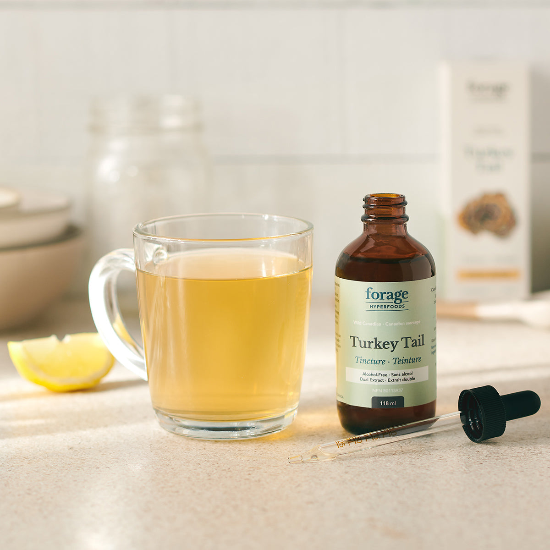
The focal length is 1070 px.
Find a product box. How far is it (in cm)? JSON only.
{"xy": [486, 181], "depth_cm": 76.9}
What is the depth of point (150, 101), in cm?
76.3
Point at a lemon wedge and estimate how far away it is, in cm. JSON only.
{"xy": [63, 361], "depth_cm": 58.4}
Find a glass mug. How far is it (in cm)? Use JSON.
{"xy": [214, 319], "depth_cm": 49.4}
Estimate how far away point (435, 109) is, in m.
0.784
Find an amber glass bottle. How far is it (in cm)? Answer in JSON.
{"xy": [385, 321], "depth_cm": 48.9}
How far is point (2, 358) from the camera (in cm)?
65.3
